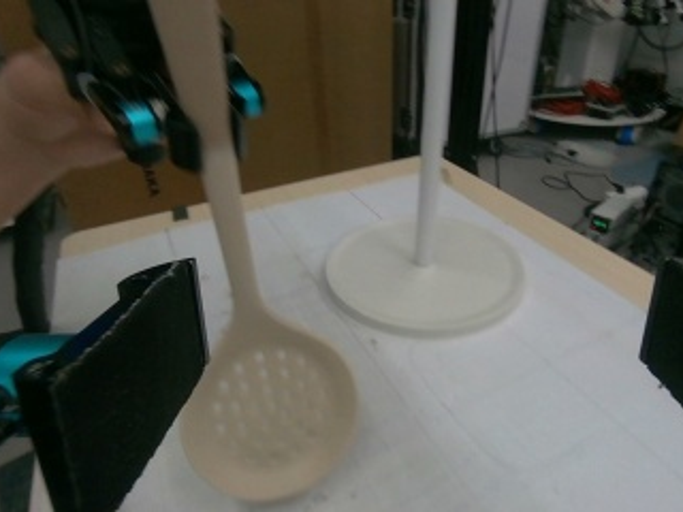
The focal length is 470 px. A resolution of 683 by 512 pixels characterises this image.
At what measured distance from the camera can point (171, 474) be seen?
31.5 centimetres

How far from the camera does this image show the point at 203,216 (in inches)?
26.00

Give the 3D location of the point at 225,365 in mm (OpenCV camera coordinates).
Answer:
(-64, 61, 262)

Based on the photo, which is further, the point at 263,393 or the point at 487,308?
the point at 487,308

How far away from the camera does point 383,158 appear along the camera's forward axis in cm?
222.5

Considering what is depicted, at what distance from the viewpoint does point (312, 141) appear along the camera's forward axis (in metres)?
2.023

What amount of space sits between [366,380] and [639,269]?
33.5 centimetres

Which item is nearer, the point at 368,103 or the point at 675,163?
the point at 675,163

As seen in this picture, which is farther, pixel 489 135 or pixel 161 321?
pixel 489 135

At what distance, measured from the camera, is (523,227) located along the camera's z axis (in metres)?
0.581

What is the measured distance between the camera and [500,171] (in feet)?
7.696

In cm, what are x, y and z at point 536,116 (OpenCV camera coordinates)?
(117.9, -84.2, 271.1)

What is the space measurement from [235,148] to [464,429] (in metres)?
0.252

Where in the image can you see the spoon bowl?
(274, 417)

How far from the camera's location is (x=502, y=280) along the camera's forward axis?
454mm

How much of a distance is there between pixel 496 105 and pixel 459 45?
119.0 centimetres

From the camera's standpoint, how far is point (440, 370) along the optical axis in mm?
376

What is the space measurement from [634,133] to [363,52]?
1775 millimetres
